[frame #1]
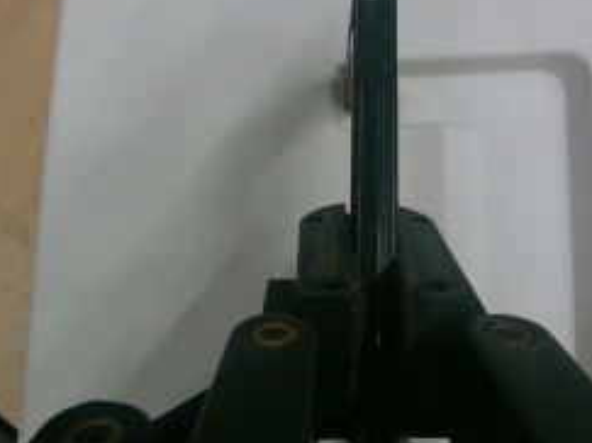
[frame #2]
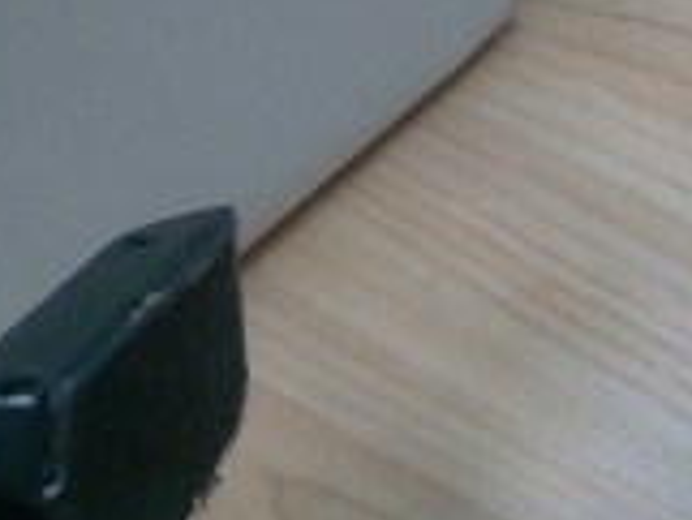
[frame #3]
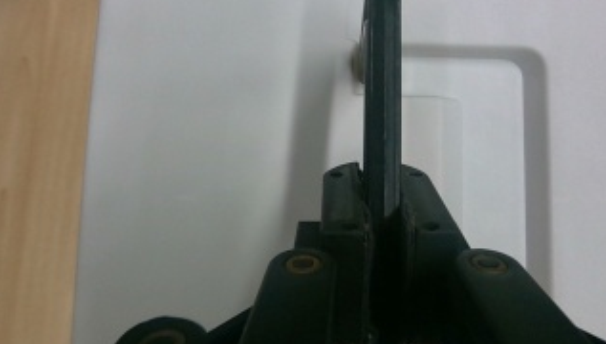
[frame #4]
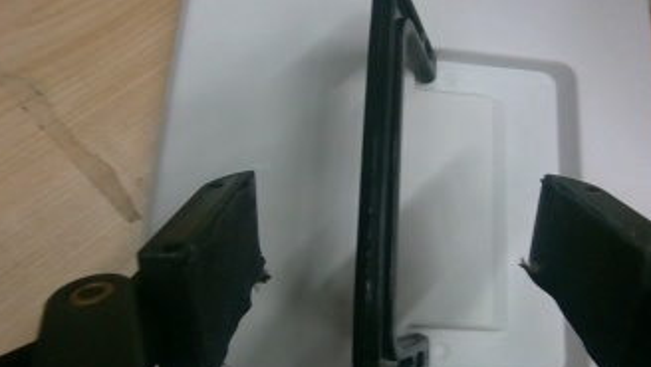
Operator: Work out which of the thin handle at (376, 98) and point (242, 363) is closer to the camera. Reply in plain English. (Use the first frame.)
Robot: Of the thin handle at (376, 98) and point (242, 363), the one in front from the camera's view is point (242, 363).
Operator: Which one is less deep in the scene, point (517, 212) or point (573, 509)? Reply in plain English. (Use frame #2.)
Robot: Of point (573, 509) and point (517, 212), the one nearer the lens is point (573, 509).
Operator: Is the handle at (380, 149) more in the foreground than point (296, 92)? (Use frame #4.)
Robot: yes
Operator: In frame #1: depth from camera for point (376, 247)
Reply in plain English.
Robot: The estimated depth of point (376, 247) from the camera is 0.091 m.
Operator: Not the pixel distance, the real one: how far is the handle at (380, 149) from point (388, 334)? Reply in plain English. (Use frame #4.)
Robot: The estimated distance from point (388, 334) to the handle at (380, 149) is 0.042 m.
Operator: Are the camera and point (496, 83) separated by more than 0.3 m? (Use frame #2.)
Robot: no
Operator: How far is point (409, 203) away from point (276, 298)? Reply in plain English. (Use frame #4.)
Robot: Point (409, 203) and point (276, 298) are 0.053 m apart.
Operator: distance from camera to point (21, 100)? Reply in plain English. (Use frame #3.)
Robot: The distance between the lens and point (21, 100) is 0.321 m.
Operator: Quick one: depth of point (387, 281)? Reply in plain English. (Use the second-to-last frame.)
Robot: Point (387, 281) has a depth from the camera of 0.086 m.
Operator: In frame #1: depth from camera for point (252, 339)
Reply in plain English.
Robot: The camera is separated from point (252, 339) by 0.072 m.
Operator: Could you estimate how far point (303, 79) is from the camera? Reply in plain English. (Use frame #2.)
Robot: Point (303, 79) lies at roughly 0.175 m from the camera.
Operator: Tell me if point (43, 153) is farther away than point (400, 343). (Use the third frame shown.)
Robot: yes
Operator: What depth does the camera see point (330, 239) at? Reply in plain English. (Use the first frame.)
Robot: From where the picture was taken, point (330, 239) is about 0.095 m away.
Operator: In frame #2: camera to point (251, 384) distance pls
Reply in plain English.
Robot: The distance between the lens and point (251, 384) is 0.168 m.
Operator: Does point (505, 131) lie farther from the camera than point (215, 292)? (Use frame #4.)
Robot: yes
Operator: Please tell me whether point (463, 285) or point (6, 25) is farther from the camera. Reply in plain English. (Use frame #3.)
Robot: Comparing point (463, 285) with point (6, 25), the object at greater depth is point (6, 25).
